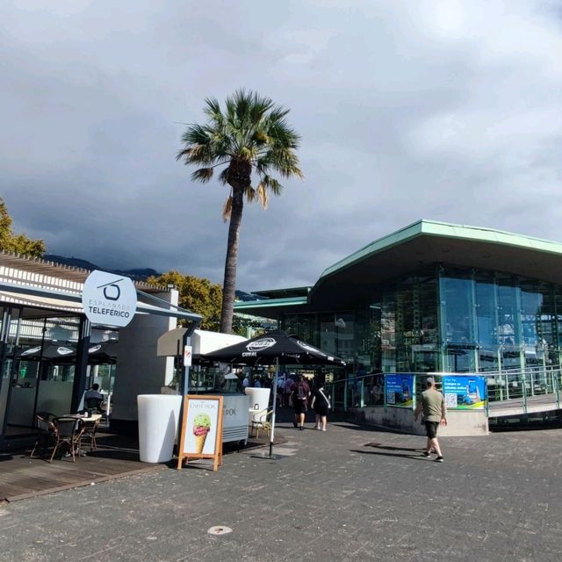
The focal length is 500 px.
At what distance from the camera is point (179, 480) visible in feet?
24.6

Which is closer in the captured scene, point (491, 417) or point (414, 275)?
point (491, 417)

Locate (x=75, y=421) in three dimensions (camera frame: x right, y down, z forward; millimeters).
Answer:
(-4208, 2880, 10242)

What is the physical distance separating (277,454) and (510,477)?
14.1 ft

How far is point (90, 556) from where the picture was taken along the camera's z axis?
4445 mm

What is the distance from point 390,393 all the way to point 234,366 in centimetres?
477

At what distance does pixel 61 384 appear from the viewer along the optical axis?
12.5 meters

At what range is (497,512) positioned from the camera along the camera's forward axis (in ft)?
20.1

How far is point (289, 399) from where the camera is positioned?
23.2 metres

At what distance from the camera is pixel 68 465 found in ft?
27.1

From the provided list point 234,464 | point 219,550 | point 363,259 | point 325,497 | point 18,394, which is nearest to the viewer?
point 219,550

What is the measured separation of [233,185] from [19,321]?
794cm

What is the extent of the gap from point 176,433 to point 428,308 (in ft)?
39.2

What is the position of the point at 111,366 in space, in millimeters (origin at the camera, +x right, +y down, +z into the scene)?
(-7554, 3806, 22281)

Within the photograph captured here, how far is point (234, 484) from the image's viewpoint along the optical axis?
7371 millimetres

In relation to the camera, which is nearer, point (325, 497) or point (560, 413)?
point (325, 497)

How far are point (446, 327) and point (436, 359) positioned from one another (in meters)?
1.19

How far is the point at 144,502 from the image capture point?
620 centimetres

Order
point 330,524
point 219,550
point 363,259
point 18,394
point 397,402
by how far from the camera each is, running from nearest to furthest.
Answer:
point 219,550, point 330,524, point 18,394, point 397,402, point 363,259

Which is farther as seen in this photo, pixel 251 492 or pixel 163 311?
pixel 163 311

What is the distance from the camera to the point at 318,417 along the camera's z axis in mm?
14633

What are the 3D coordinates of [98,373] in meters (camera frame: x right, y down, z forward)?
(-8.20, 4.17, 22.55)

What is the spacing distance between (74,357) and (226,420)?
4755mm
